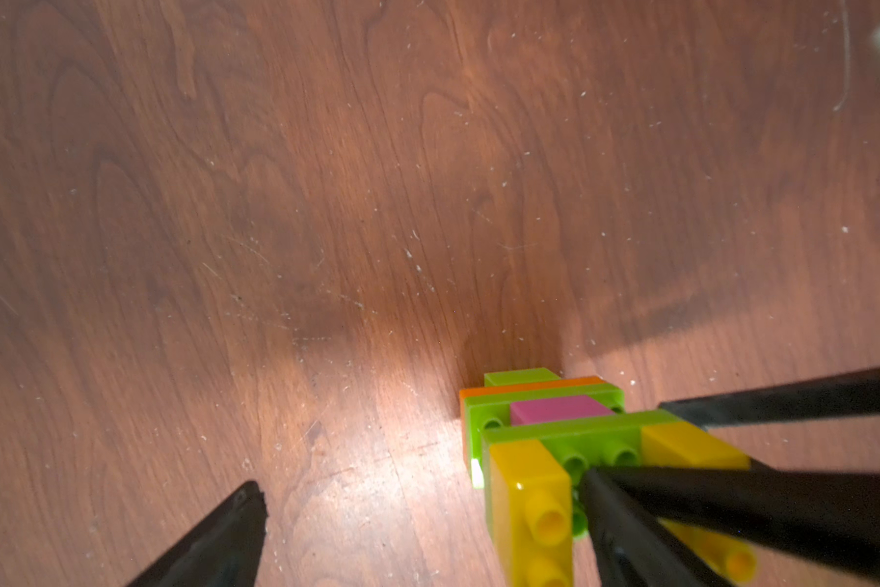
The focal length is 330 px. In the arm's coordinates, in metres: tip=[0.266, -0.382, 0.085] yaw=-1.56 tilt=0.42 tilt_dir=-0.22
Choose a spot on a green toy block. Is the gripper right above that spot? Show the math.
Green toy block: pixel (485, 413)
Where the gripper would land: (413, 399)
Gap right in the picture ~ 0.024 m
Gap up in the picture ~ 0.010 m (measured parallel to the ground, though from here the point appears below the landing spot)
Picture right, in the arm's axes = (cos(yaw), sin(yaw)) = (cos(-1.56), sin(-1.56)) = (0.011, -1.000)
Picture up, in the arm's axes = (-sin(yaw), cos(yaw)) = (1.000, 0.011)
Move = gap right * picture right + gap up * picture up = 0.024 * (0.011, -1.000) + 0.010 * (1.000, 0.011) = (0.010, -0.024) m
Target = tip + move = (0.266, -0.382) + (0.010, -0.024) = (0.276, -0.406) m
Distance to move = sqrt(0.010**2 + (-0.024)**2) = 0.026 m
Lined up (within 0.02 m)? 0.026 >= 0.02, so no
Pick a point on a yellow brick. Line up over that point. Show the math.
Yellow brick: pixel (531, 485)
Where the gripper would land: (413, 399)
Gap right in the picture ~ 0.021 m
Gap up in the picture ~ 0.013 m (measured parallel to the ground, though from here the point appears below the landing spot)
Picture right, in the arm's axes = (cos(yaw), sin(yaw)) = (cos(-1.56), sin(-1.56)) = (0.011, -1.000)
Picture up, in the arm's axes = (-sin(yaw), cos(yaw)) = (1.000, 0.011)
Move = gap right * picture right + gap up * picture up = 0.021 * (0.011, -1.000) + 0.013 * (1.000, 0.011) = (0.013, -0.021) m
Target = tip + move = (0.266, -0.382) + (0.013, -0.021) = (0.279, -0.403) m
Distance to move = sqrt(0.013**2 + (-0.021)**2) = 0.025 m
Lined up already (within 0.02 m)? 0.025 >= 0.02, so no
